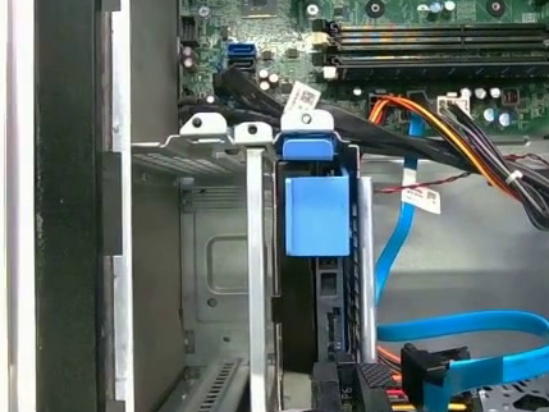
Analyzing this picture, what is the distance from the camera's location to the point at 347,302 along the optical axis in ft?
0.569

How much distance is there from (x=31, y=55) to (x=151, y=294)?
133mm

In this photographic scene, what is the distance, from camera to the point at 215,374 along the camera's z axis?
28.8 centimetres

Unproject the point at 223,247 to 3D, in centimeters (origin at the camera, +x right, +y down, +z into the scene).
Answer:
(-3.2, 2.6, 32.6)

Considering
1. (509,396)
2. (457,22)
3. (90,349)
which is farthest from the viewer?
(457,22)

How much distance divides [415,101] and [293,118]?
0.131 meters

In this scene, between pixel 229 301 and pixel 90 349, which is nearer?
pixel 90 349

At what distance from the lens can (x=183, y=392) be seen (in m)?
0.277

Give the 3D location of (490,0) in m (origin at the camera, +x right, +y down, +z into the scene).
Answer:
(0.134, -0.127, 0.299)

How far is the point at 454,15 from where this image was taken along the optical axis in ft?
0.988

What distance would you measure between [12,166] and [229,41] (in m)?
0.163

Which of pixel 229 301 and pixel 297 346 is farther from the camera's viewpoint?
pixel 229 301

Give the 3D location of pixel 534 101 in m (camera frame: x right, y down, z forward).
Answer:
(0.161, -0.065, 0.299)

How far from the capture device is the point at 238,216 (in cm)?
32.5

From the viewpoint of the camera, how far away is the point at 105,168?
6.24 inches

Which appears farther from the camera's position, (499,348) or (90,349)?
(499,348)

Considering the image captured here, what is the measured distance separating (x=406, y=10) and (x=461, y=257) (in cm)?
16.0

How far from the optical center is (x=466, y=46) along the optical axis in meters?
0.292

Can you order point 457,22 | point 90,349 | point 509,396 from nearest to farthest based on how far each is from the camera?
point 90,349
point 509,396
point 457,22

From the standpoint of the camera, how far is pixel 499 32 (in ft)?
0.960

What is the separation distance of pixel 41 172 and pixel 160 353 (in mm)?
136

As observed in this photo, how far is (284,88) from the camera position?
0.306 metres

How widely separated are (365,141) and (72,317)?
15.1cm
